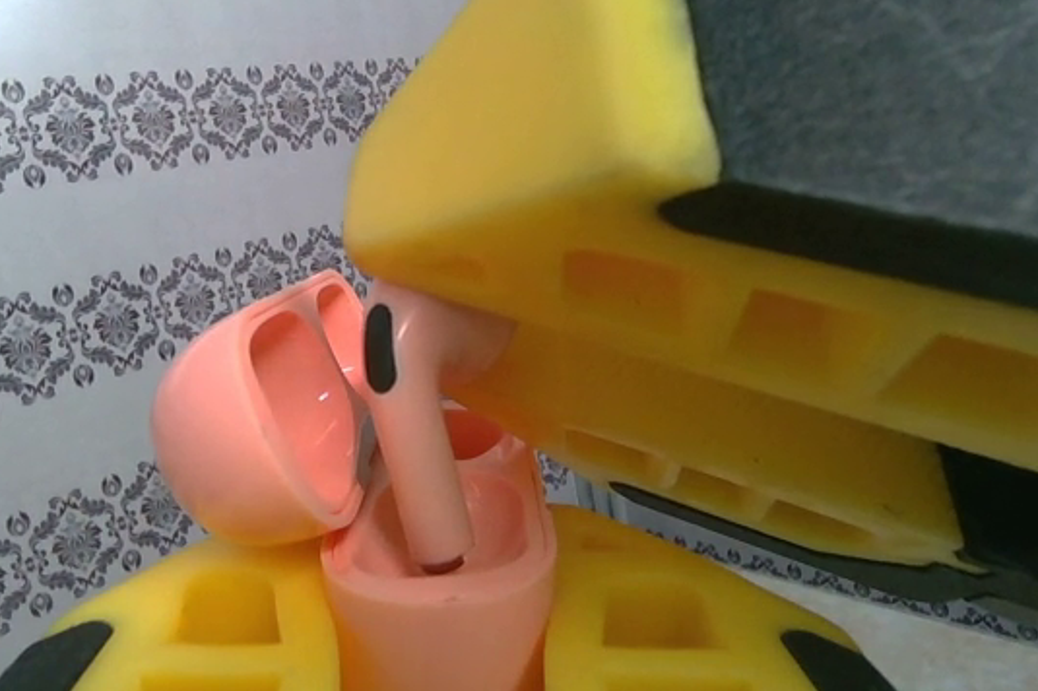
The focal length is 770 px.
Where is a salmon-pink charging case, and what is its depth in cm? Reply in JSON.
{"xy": [255, 424], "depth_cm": 5.9}
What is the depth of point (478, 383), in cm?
8.2
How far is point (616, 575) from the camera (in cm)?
7.0
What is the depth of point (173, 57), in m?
0.563
